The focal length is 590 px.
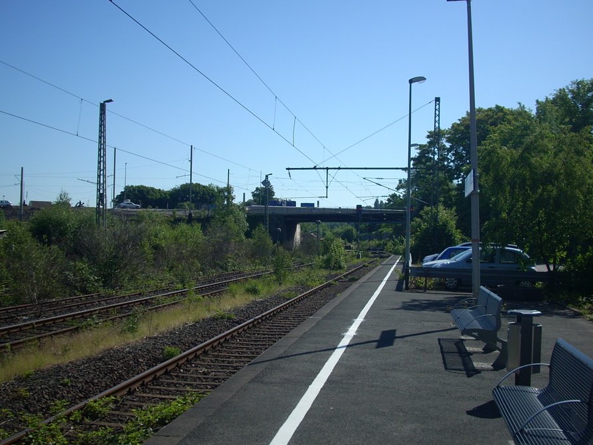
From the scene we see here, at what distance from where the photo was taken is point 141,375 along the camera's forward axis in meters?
8.59

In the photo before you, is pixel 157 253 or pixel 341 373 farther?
pixel 157 253

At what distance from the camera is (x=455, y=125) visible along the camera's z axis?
5406 cm

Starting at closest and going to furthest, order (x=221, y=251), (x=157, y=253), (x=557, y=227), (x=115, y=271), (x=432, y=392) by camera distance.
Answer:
(x=432, y=392) → (x=557, y=227) → (x=115, y=271) → (x=157, y=253) → (x=221, y=251)

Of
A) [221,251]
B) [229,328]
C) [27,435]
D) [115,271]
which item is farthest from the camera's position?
[221,251]

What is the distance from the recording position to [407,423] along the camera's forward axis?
603 centimetres

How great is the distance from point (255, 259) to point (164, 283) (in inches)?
842

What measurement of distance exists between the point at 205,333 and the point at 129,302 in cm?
658

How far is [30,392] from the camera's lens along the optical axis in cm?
823

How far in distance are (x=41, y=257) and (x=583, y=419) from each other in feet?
60.7

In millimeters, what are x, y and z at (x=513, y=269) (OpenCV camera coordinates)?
(7850, 1690, 21439)

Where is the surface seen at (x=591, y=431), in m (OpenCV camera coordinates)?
(2.09, 1.48, 4.20)

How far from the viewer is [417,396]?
7.03m

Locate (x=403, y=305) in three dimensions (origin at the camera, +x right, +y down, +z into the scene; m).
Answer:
(2.95, 2.29, 16.28)

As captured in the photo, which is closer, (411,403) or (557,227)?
(411,403)

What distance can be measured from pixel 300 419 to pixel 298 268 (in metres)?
35.3

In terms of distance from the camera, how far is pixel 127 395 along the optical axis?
8027 millimetres

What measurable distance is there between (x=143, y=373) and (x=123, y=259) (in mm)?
17790

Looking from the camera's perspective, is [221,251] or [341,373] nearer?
[341,373]

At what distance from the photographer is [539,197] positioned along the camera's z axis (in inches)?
731

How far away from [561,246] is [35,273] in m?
16.8

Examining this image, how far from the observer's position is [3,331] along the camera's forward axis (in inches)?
533

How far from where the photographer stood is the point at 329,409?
6479 mm
